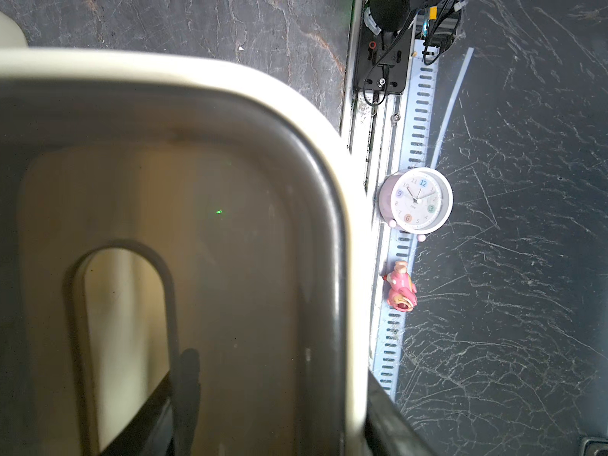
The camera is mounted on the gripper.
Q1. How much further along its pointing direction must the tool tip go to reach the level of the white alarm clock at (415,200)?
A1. Approx. 10.3 in.

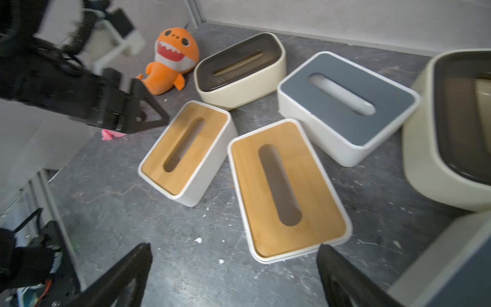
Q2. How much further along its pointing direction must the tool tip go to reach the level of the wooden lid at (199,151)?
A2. Approx. 8.7 in.

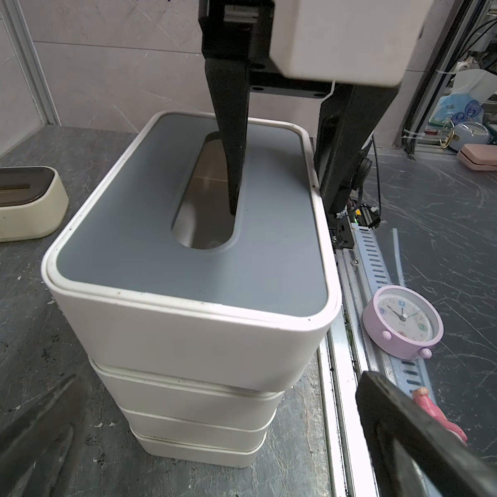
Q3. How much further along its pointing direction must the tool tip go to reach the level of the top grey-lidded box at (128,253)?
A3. Approx. 1.5 in.

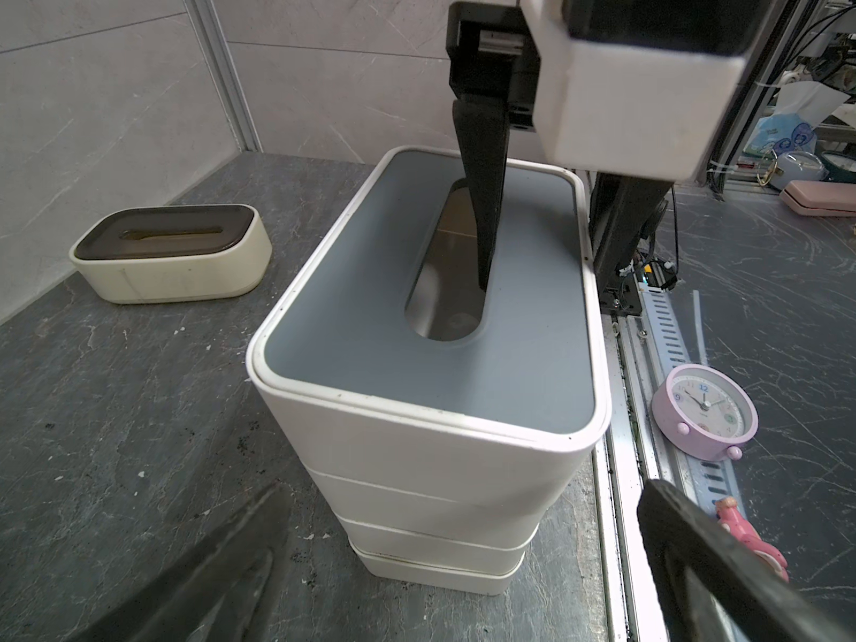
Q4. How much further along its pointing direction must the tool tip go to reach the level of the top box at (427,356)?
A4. Approx. 1.5 in.

